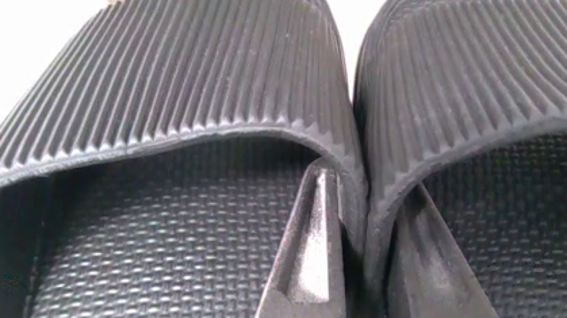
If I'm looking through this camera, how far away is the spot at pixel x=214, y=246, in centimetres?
The camera is 12.4 centimetres from the spot at pixel x=214, y=246.
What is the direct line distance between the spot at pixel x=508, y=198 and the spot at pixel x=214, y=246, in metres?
roughly 0.087 metres
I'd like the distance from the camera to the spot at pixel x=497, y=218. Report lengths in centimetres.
12.3 centimetres.
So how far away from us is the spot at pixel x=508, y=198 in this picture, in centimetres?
It's 12.6 centimetres away.
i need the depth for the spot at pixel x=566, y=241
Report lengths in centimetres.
Its depth is about 12.0 centimetres.
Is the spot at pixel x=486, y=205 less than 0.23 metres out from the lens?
Yes
